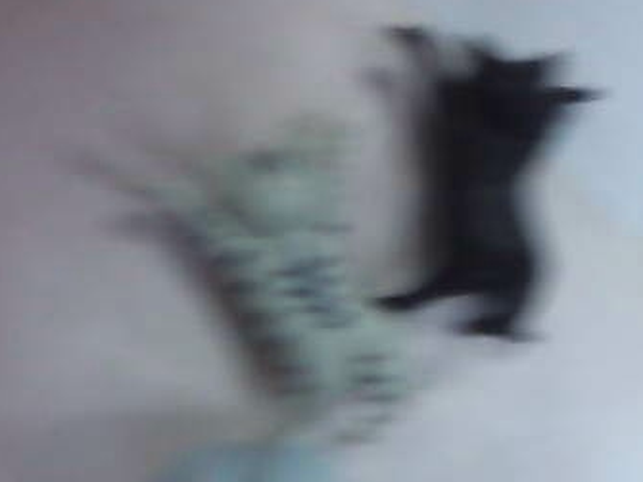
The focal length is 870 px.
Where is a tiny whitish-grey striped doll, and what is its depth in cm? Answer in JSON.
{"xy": [261, 216], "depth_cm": 15.9}
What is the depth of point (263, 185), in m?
0.158
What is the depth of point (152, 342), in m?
0.155
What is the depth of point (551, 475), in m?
0.182
